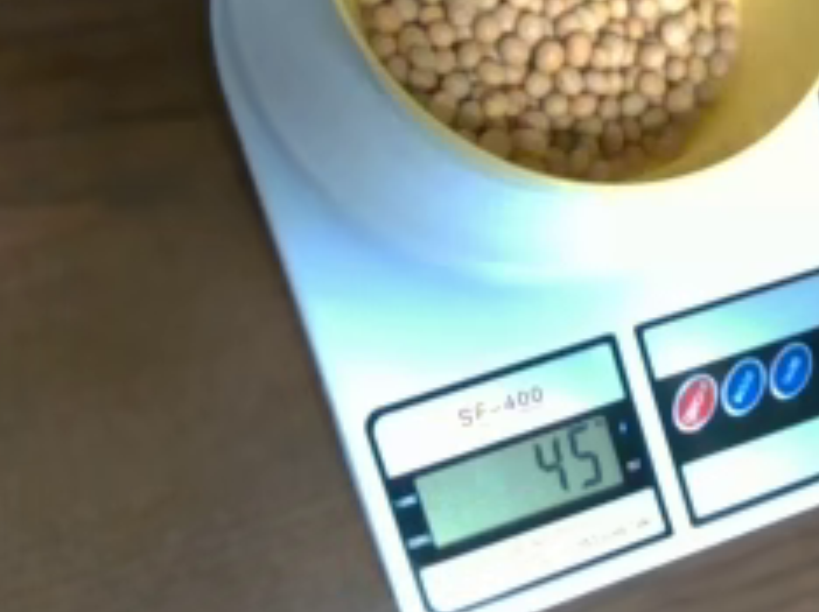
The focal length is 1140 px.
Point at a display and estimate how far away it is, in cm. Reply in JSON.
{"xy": [533, 477], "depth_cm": 29.1}
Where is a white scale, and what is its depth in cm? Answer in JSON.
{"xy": [610, 361], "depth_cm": 29.4}
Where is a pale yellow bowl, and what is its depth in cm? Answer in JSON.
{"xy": [796, 1], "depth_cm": 26.4}
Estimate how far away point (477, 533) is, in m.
0.287
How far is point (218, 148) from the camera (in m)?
0.296
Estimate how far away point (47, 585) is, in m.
0.279
